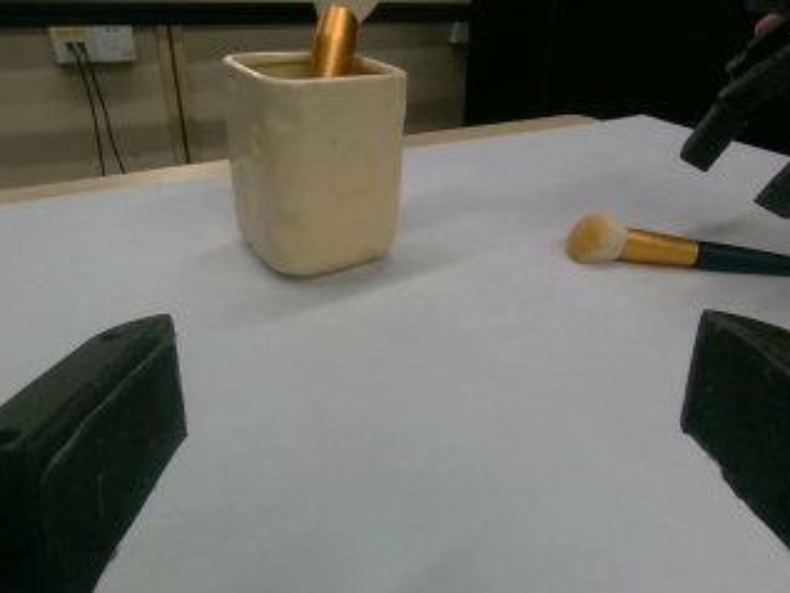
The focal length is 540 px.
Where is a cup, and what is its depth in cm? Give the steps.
Position in the image: (312, 160)
Endpoints: (315, 78), (315, 275)
Apparent size = 275 - 78 = 197 px
True size ≈ 10.5 cm
Distance from the camera = focal length * true size / apparent size = 540 * 10.5 / 197 = 28.8 cm
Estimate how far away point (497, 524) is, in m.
0.182
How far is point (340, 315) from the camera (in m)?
0.282
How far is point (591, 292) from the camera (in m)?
0.314
